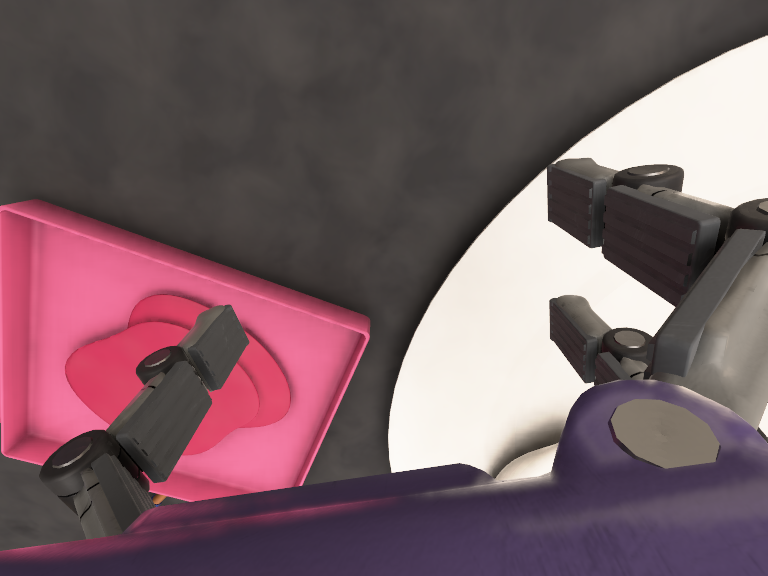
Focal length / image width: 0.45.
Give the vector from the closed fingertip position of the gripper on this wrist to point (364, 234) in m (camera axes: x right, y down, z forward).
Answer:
(-0.016, -0.043, 0.128)

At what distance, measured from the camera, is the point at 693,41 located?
0.747ft

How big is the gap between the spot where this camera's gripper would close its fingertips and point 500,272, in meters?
0.152

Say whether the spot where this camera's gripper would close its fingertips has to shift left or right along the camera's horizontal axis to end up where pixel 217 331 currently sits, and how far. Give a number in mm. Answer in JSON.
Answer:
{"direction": "left", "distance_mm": 64}

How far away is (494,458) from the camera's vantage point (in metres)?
0.369

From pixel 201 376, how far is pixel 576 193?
0.457ft

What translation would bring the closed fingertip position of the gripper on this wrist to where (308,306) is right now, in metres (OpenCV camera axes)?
(-0.058, 0.012, 0.123)

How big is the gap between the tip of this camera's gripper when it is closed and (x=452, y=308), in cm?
14.6

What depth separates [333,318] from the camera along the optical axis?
0.884ft

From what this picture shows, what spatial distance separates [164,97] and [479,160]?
0.702ft

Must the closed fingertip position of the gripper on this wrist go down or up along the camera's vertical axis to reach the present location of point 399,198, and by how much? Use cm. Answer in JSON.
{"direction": "up", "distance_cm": 6.8}

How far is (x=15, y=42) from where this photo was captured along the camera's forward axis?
21.7cm

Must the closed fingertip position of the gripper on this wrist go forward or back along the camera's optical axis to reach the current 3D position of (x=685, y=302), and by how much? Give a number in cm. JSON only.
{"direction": "back", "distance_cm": 10.0}

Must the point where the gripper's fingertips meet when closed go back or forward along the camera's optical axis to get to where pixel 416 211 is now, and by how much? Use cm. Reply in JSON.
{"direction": "forward", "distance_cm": 12.2}

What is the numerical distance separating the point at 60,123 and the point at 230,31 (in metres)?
0.130

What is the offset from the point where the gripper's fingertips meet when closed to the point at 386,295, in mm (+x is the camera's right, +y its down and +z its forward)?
(1, 4, 152)

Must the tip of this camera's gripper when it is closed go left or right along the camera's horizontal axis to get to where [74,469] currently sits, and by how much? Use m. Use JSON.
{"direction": "left", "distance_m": 0.074}

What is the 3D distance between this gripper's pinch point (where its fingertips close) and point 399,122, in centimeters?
14.9

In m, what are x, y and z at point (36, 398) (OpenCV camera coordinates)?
(-0.315, 0.100, 0.324)

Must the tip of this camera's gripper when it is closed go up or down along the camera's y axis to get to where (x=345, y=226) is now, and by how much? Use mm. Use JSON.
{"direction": "up", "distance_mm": 49}
